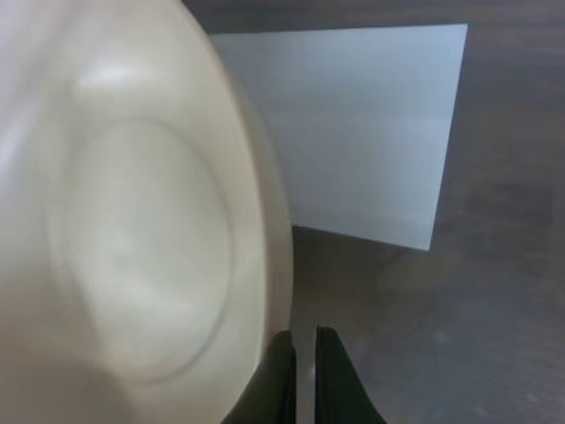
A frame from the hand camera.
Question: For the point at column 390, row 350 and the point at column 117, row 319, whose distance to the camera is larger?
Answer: point at column 117, row 319

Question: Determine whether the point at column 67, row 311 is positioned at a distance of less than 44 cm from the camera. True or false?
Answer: true

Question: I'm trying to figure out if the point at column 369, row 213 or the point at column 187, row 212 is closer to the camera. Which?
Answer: point at column 369, row 213

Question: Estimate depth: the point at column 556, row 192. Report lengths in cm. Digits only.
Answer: 11.0

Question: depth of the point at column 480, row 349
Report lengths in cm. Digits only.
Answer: 11.9

